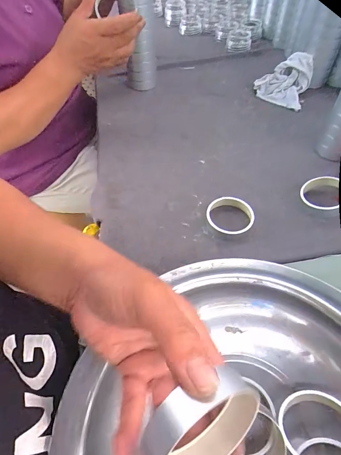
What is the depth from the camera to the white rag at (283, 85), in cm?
57.0
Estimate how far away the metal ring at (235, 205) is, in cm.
40.3
